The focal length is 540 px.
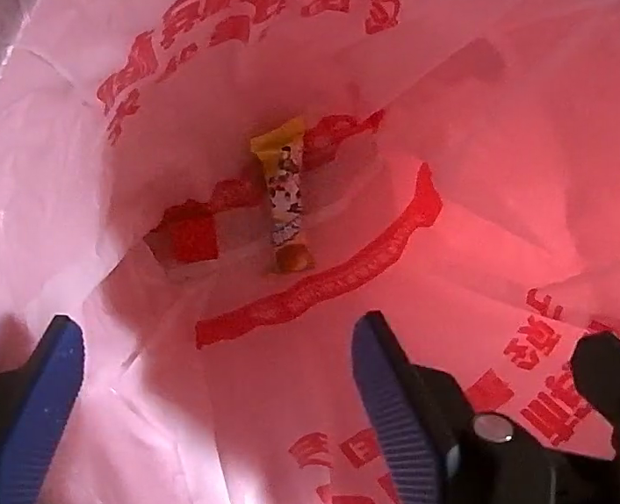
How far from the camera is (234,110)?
0.968 feet

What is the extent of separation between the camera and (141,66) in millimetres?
186

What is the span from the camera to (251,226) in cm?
37.2

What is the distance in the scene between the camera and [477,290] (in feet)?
0.948

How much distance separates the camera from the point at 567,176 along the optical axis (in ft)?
0.759

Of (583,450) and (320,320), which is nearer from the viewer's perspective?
(583,450)

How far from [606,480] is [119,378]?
0.543 ft

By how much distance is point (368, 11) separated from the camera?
0.227 m

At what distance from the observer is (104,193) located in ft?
0.688

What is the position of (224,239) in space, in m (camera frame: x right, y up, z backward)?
(-0.058, 0.009, -0.368)

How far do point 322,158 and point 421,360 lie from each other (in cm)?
15.8

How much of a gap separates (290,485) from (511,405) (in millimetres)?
106

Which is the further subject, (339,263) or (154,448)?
(339,263)

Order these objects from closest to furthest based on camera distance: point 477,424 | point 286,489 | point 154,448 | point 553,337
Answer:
point 477,424 < point 154,448 < point 286,489 < point 553,337

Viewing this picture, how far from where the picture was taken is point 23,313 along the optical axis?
12.1 centimetres

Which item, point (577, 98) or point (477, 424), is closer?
point (477, 424)

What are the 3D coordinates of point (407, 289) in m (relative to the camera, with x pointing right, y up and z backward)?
(0.061, -0.024, -0.337)

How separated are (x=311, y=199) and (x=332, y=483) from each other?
0.713 ft

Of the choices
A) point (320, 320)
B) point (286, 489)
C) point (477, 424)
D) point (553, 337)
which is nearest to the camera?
point (477, 424)

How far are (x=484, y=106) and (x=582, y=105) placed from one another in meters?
0.061

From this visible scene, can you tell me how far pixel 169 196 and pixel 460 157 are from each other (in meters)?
0.177

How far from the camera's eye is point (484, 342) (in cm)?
26.7

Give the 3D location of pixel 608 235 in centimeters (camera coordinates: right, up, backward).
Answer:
(13.3, 0.4, -21.5)
